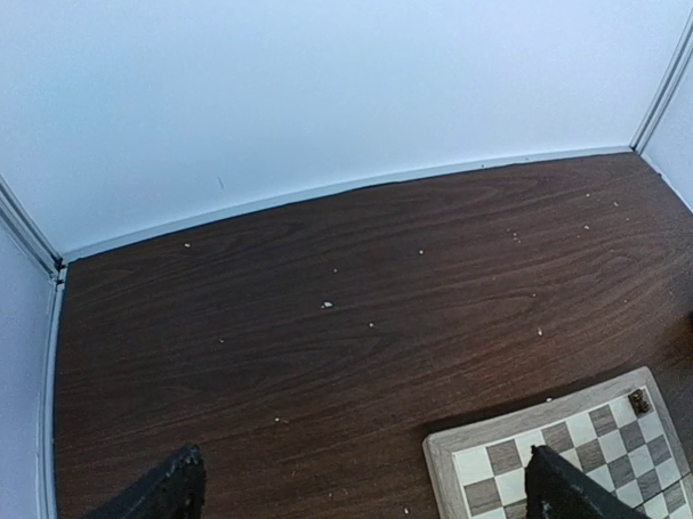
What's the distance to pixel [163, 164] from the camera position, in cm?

46.2 centimetres.

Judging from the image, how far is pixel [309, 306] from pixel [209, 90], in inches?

11.1 inches.

